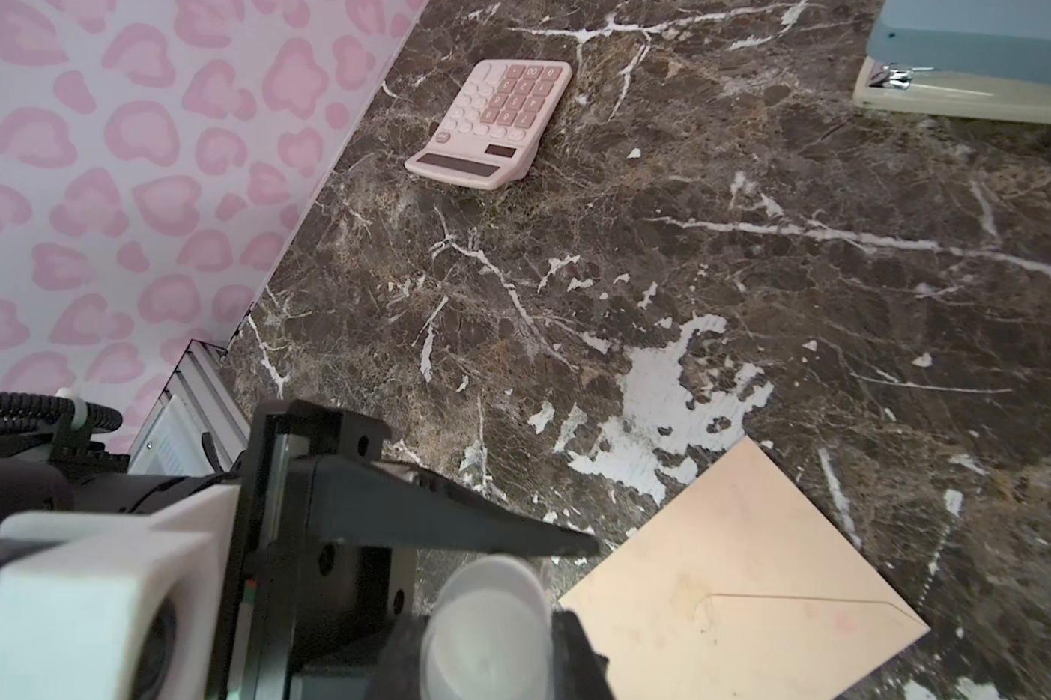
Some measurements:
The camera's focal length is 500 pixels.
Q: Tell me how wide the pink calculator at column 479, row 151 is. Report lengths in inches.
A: Maybe 5.7in.
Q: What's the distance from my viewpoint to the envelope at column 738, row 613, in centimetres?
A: Depth: 28.4cm.
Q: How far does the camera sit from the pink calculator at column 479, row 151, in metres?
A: About 0.469m.
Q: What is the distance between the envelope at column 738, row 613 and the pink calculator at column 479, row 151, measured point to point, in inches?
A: That's roughly 15.0in.
